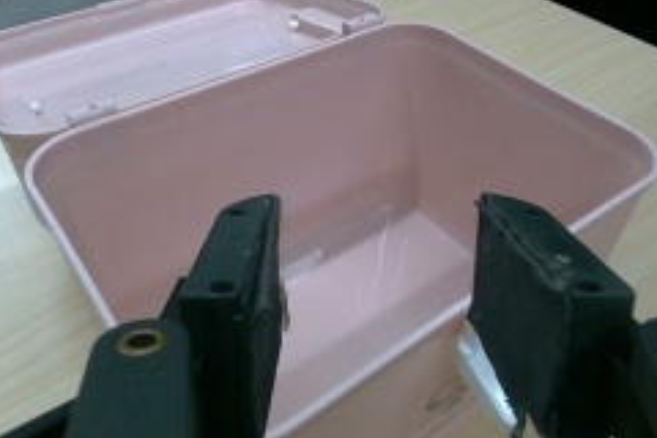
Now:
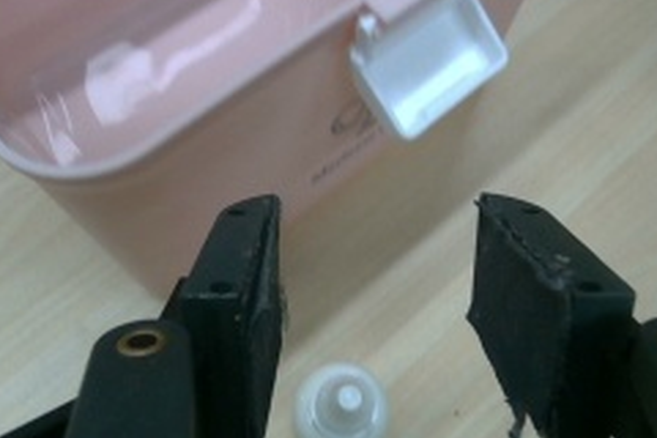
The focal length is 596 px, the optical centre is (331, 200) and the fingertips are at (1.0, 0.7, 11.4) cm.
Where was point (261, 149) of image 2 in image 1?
[369, 424]
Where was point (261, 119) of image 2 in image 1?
[377, 398]
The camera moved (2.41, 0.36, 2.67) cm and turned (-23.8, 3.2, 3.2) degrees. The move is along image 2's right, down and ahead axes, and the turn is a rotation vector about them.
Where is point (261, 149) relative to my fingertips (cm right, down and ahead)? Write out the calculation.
In image 1: (369, 424)
Lens distortion: small
With the camera's turn undone = (369, 424) rotated by (23.8, -3.2, -3.2) degrees = (339, 165)
Disparity in x = 339 - 261 = 78 px
Pixels from centre = 339 - 331 = 8 px
Depth = (focal length * move right - pixels from centre * move ahead) / disparity = (596 * 2.41 - 8 * 2.67) / 78 = (1436.36 - 21.36) / 78 = 1415 / 78 = 18.1 cm
Right of the camera = (x - centre x) * depth / focal length = (261 - 331) * 18.1 / 596 = -2.1 cm
Down from the camera = (y - centre y) * depth / focal length = (149 - 200) * 18.1 / 596 = -1.5 cm
From the fingertips = (right, down, depth) - fingertips = (-2.1, -1.5, 18.1) - (1.0, 0.7, 11.4) = (-3.1, -2.2, 6.7) cm
Would the fingertips close on that exact spot? no
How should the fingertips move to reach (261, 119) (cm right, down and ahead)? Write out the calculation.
In image 1: (377, 398)
Lens distortion: small
With the camera's turn undone = (377, 398) rotated by (23.8, -3.2, -3.2) degrees = (345, 141)
Disparity in x = 345 - 261 = 84 px
Pixels from centre = 345 - 331 = 14 px
Depth = (focal length * move right - pixels from centre * move ahead) / disparity = (596 * 2.41 - 14 * 2.67) / 84 = (1436.36 - 37.38) / 84 = 1398.98 / 84 = 16.7 cm
Right of the camera = (x - centre x) * depth / focal length = (261 - 331) * 16.7 / 596 = -2.0 cm
Down from the camera = (y - centre y) * depth / focal length = (119 - 200) * 16.7 / 596 = -2.3 cm
From the fingertips = (right, down, depth) - fingertips = (-2.0, -2.3, 16.7) - (1.0, 0.7, 11.4) = (-3.0, -3.0, 5.3) cm
Would the fingertips close on that exact spot? no
